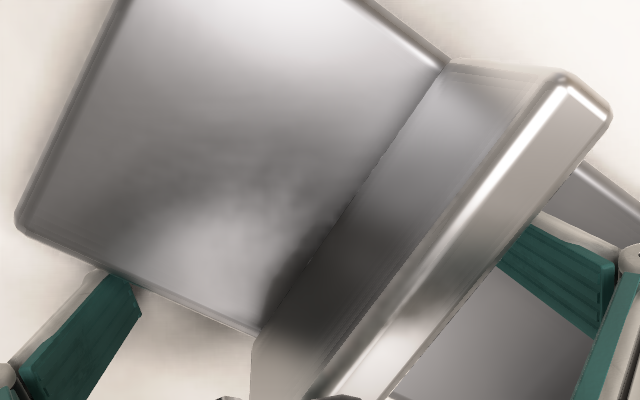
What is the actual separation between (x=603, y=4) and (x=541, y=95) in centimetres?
10.9

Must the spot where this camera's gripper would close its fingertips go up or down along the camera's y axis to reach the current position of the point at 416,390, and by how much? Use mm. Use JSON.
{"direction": "down", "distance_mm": 62}

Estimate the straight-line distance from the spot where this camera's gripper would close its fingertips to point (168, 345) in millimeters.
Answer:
79

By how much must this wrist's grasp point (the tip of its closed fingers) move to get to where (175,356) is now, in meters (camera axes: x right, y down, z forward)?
(-0.060, 0.049, 0.024)

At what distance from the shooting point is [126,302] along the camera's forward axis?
167mm

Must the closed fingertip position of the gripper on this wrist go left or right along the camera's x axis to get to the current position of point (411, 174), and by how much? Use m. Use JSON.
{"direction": "right", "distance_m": 0.030}

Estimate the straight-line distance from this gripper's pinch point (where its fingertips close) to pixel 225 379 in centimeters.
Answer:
8.1

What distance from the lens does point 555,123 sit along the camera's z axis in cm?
8.9

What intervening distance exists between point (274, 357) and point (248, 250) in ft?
0.126

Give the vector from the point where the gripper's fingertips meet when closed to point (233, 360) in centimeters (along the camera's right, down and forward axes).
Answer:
(-3.5, 5.3, 2.8)

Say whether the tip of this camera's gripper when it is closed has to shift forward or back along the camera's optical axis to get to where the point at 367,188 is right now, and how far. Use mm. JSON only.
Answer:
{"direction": "back", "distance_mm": 28}

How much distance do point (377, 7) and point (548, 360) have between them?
0.165 meters

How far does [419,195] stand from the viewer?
11.0 centimetres

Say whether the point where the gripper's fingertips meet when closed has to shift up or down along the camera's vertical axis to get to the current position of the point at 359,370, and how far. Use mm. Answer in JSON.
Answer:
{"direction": "down", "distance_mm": 20}

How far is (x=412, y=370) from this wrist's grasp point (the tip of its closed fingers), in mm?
69

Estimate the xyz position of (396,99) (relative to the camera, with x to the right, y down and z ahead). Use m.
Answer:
(0.025, -0.033, 0.144)

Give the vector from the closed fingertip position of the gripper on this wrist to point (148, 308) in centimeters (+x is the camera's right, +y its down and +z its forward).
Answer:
(-6.9, 2.5, 1.4)

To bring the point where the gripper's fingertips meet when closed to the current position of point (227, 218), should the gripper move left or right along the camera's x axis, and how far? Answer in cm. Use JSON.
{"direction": "left", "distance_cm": 2.8}

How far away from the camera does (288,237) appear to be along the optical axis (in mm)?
157

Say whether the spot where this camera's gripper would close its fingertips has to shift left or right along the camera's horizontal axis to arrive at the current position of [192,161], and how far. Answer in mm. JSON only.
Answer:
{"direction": "left", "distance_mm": 38}
